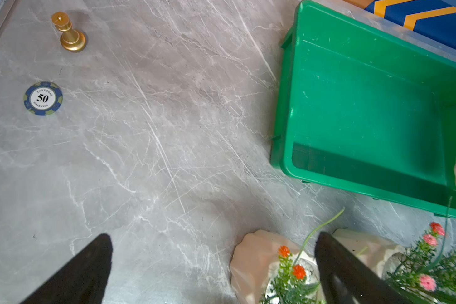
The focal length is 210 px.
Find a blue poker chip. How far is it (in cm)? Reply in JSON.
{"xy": [43, 96], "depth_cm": 25.9}
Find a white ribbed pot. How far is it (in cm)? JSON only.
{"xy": [255, 262], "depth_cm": 22.0}
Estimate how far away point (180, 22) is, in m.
0.327
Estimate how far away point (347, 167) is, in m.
0.337
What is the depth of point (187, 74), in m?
0.310
